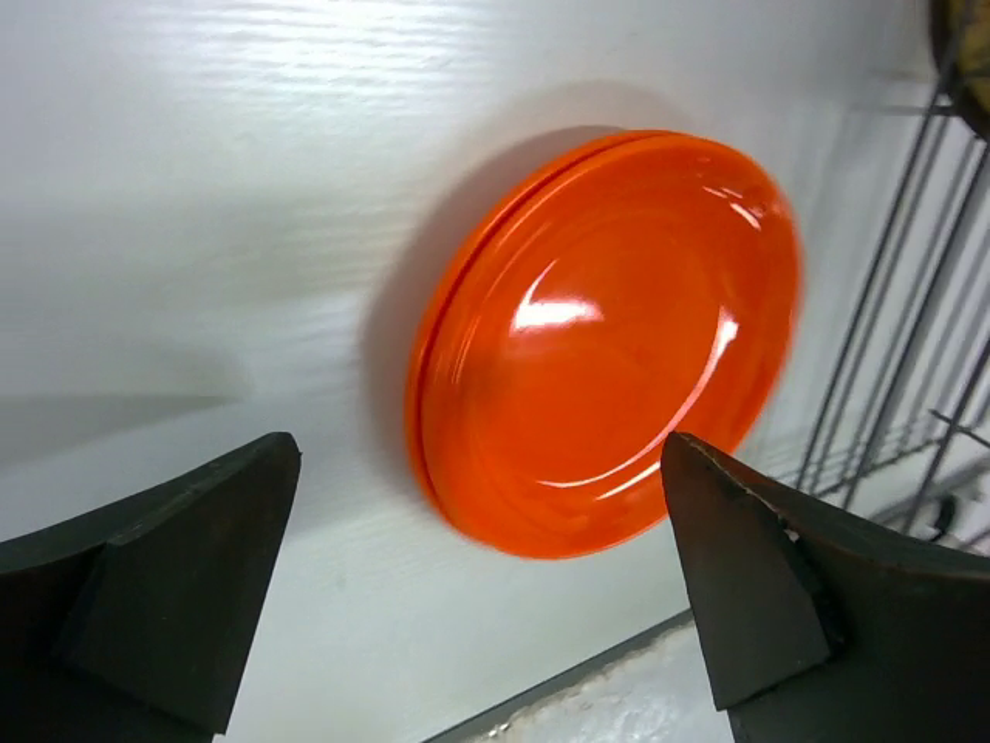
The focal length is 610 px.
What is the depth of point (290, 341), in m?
0.159
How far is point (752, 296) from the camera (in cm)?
22.7
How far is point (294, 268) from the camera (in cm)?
15.2
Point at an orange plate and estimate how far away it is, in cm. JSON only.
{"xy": [624, 310], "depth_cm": 20.8}
